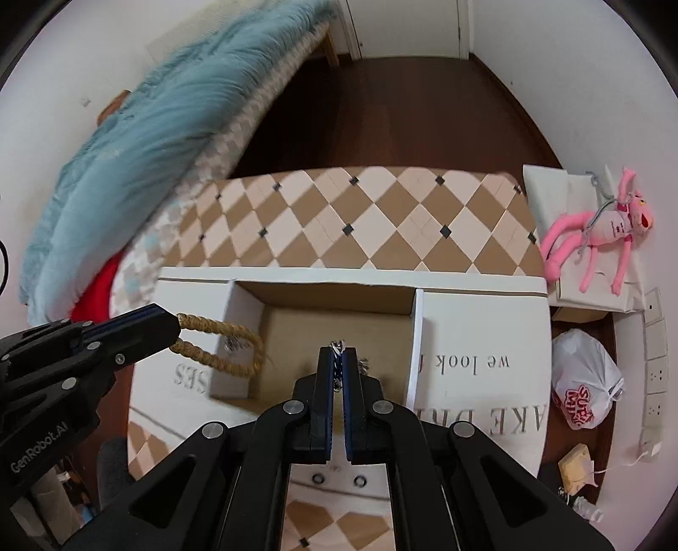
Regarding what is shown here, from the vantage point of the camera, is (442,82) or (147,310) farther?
(442,82)

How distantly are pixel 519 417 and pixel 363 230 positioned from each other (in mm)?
283

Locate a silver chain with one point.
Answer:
(336,347)

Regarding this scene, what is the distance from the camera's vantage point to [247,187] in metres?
0.398

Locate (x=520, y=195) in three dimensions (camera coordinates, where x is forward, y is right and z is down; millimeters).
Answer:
(284, 258, -130)

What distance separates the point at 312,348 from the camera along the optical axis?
10.75 inches

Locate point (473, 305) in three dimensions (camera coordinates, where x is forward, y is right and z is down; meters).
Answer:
(0.252, 0.146, 0.019)

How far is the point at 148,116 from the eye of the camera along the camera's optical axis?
0.347m

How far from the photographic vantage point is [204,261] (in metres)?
0.361

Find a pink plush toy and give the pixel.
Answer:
(601, 229)

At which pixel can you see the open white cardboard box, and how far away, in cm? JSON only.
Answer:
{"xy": [418, 321], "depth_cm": 19.1}

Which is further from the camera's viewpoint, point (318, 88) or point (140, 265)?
point (318, 88)

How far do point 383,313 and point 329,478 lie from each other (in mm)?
186

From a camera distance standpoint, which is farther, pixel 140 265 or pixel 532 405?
pixel 140 265

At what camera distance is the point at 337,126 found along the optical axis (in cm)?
111.1

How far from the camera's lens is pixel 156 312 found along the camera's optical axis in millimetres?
110

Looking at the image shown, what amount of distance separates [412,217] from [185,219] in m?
0.392

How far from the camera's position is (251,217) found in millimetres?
369

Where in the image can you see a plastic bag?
(586, 386)

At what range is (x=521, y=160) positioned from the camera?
0.825 m

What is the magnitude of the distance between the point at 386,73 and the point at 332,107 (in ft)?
1.834
